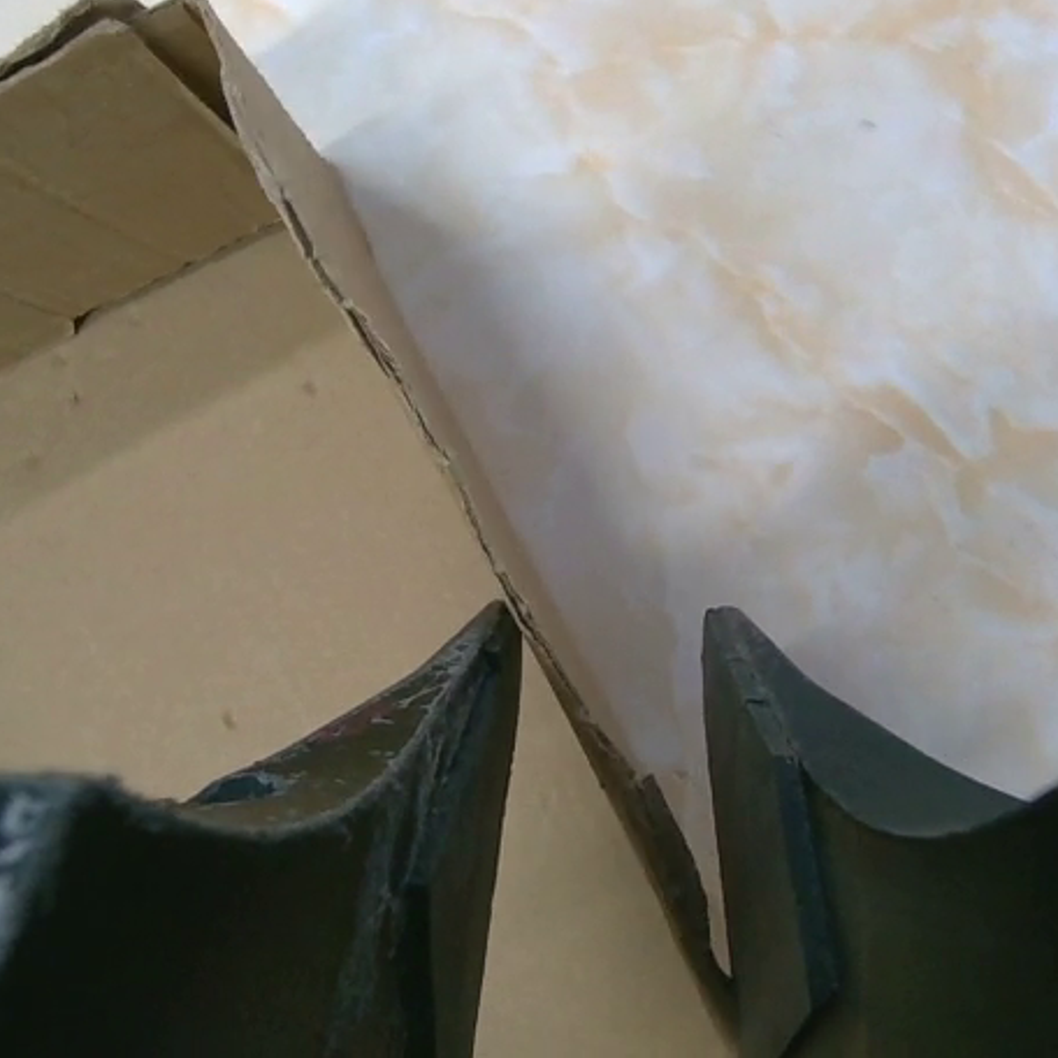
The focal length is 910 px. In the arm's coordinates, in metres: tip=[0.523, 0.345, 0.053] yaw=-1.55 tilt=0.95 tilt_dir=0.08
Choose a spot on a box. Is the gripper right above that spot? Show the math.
Box: at (165, 548)
Spot straight below the gripper: (616, 623)
Offset right in the picture ≈ -0.094 m
Offset up in the picture ≈ 0.014 m
Picture right, in the arm's axes = (cos(yaw), sin(yaw)) = (cos(-1.55), sin(-1.55)) = (0.021, -1.000)
Picture up, in the arm's axes = (-sin(yaw), cos(yaw)) = (1.000, 0.021)
Move = offset right · picture right + offset up · picture up = -0.094 · (0.021, -1.000) + 0.014 · (1.000, 0.021) = (0.012, 0.094) m
Target = tip + move = (0.523, 0.345) + (0.012, 0.094) = (0.535, 0.439) m
Length of the move = √(0.012² + 0.094²) = 0.095 m
Lined up (within 0.02 m)? 0.095 ≥ 0.02, so no
